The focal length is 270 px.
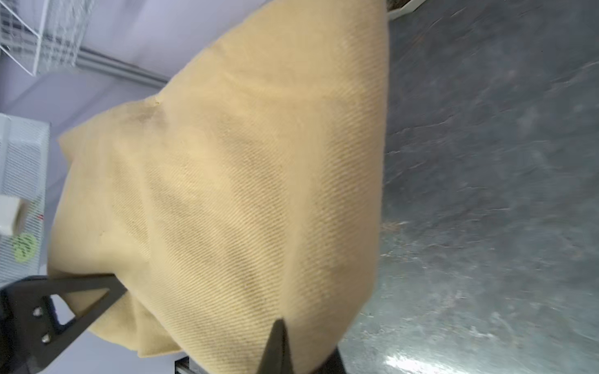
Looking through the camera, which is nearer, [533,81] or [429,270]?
[533,81]

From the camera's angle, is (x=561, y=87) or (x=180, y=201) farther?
(x=561, y=87)

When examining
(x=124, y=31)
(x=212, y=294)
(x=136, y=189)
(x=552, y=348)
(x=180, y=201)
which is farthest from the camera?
(x=124, y=31)

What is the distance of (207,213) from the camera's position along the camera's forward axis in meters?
0.14

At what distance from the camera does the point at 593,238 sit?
0.22m

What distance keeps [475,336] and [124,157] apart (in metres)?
0.35

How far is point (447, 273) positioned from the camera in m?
0.29

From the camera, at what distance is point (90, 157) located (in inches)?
9.26

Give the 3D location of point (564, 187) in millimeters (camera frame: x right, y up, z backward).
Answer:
(220, -1, -233)

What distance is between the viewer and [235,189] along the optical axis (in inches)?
5.02

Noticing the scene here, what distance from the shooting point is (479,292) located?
26.9 cm

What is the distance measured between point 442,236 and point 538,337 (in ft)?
0.34

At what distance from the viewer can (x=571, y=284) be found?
22.8 centimetres

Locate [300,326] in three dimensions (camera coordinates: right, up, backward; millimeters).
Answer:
(0, -37, -78)

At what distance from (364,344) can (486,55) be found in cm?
32.9

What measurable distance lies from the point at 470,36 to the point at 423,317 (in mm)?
280

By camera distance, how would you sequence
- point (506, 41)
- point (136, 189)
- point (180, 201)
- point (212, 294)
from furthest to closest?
point (506, 41)
point (136, 189)
point (180, 201)
point (212, 294)

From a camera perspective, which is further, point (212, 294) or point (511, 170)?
point (511, 170)

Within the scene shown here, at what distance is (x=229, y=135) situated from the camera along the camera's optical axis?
138mm

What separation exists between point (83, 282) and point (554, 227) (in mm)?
407

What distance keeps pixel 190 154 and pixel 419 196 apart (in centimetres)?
25.1

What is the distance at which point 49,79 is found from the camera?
24.13 inches

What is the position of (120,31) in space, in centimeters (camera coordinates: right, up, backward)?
(-39.1, 31.8, -58.8)
